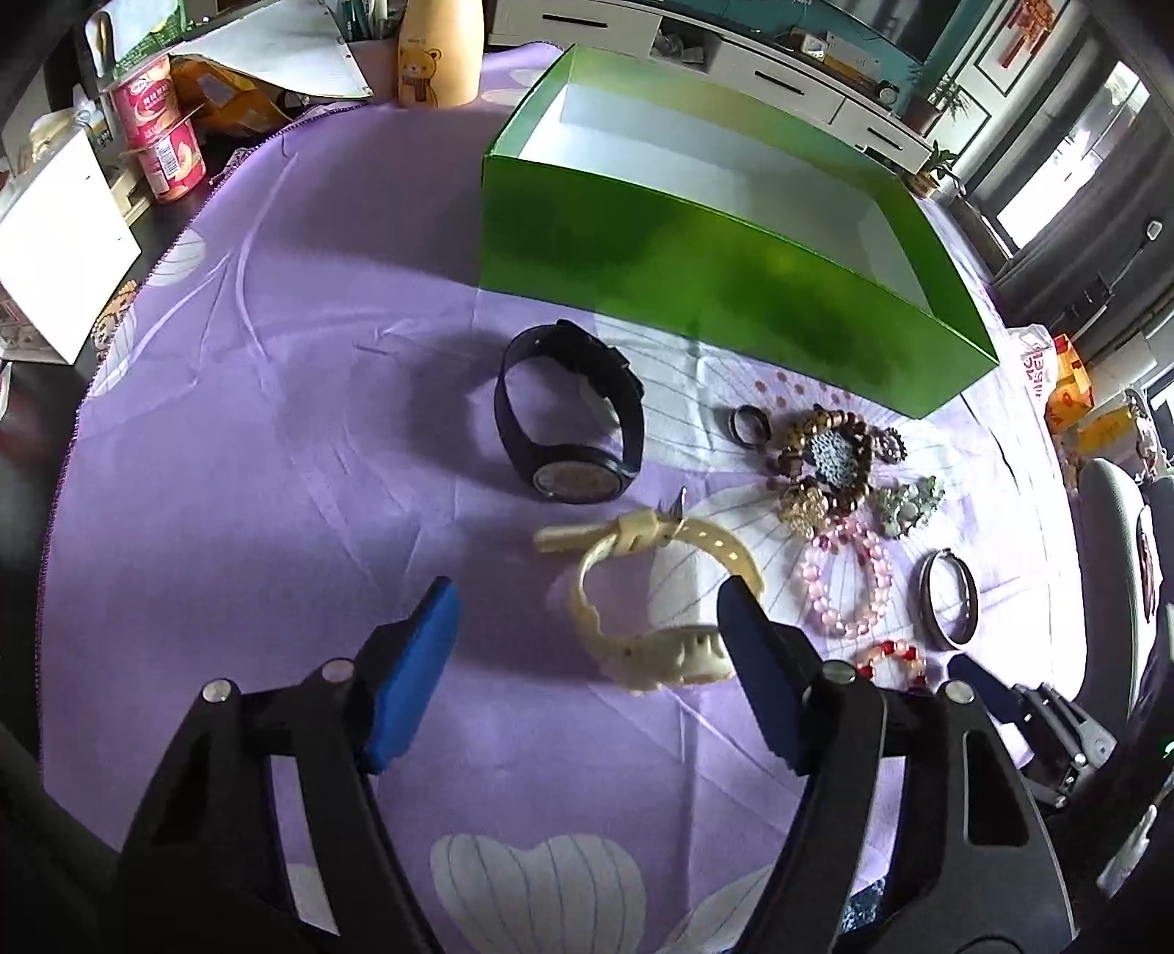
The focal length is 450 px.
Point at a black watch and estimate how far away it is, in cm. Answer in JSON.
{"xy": [564, 472], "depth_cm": 14.7}
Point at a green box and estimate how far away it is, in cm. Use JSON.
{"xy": [646, 194], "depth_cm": 13.8}
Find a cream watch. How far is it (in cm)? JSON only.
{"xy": [679, 654], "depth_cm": 11.3}
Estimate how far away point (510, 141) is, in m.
0.155
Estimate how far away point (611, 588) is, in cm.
15.8
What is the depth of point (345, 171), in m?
0.213
